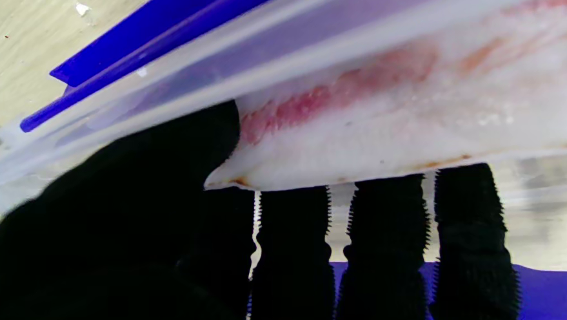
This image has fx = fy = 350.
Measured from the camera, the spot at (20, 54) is 162 mm away.
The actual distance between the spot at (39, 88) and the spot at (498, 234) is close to 216 mm.
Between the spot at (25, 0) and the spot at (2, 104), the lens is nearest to the spot at (25, 0).
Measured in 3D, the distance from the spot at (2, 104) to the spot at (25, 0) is 96 mm.
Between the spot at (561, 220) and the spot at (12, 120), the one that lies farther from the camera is the spot at (12, 120).
